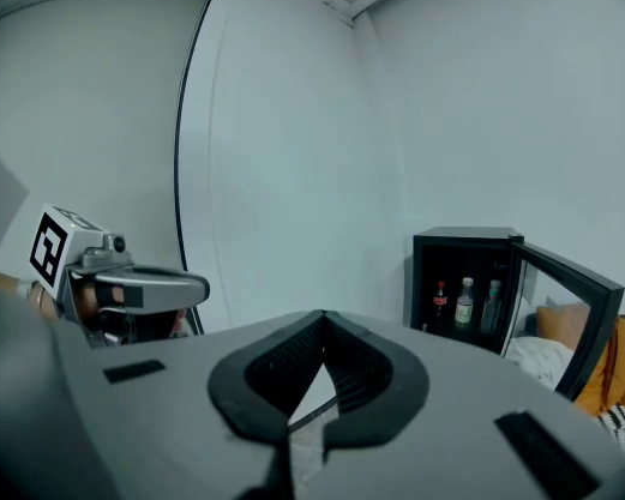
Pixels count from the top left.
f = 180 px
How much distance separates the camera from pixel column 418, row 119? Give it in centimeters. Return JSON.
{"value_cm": 74.8}
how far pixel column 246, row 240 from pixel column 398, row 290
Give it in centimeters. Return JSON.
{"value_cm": 90.7}
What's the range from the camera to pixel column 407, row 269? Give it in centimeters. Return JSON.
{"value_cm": 99.7}
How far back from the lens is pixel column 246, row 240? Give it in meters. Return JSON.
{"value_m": 0.613}
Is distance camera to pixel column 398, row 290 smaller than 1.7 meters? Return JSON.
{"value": true}
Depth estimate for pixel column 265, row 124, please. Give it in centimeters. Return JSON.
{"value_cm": 58.3}
